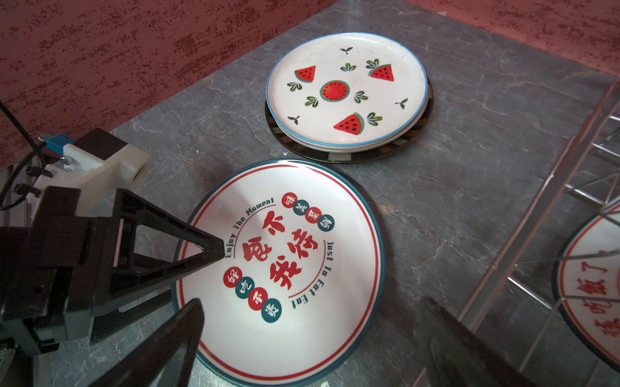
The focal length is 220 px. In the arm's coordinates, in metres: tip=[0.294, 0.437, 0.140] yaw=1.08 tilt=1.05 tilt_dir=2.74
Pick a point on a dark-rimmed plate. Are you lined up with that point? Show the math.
Dark-rimmed plate: pixel (335, 156)
Going straight down, the gripper lands at: (323, 325)
Error right in the image: about 0.023 m
Error up in the image: about 0.155 m
Image right, in the arm's axes = (cos(yaw), sin(yaw)) = (cos(1.08), sin(1.08)) = (0.471, 0.882)
Image up, in the arm's axes = (-sin(yaw), cos(yaw)) = (-0.882, 0.471)
Move = error right * image right + error up * image up = 0.023 * (0.471, 0.882) + 0.155 * (-0.882, 0.471) = (-0.126, 0.093) m
Goal = tip + move = (0.294, 0.437) + (-0.126, 0.093) = (0.168, 0.530) m
Distance to move = sqrt((-0.126)^2 + 0.093^2) = 0.157 m
Lined up (within 0.02 m)? 0.157 >= 0.02, so no
